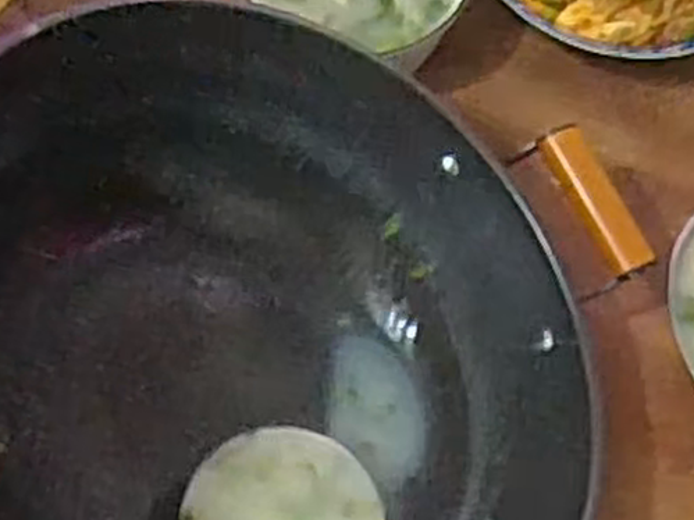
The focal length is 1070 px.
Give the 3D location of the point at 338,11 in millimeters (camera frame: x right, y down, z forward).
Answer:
(-5, -158, 668)

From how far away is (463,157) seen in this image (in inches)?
23.97

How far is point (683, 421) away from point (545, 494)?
0.114 meters

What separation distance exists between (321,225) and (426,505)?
0.164m

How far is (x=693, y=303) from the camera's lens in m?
0.592

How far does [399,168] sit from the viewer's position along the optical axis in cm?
61.6

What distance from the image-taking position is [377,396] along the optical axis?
61.9 cm

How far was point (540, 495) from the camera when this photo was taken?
0.558 meters

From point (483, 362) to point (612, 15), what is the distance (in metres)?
0.254

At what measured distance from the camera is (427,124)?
0.610 m

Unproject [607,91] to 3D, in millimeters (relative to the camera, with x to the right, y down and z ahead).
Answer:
(178, -117, 731)

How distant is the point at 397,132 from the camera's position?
2.005 feet

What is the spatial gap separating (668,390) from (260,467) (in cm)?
24.7

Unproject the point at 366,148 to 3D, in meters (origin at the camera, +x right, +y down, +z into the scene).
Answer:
(0.011, -0.065, 0.612)

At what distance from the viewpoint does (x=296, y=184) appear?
0.610 meters

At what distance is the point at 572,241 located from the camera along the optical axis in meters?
0.587

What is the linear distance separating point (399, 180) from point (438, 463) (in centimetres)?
15.9
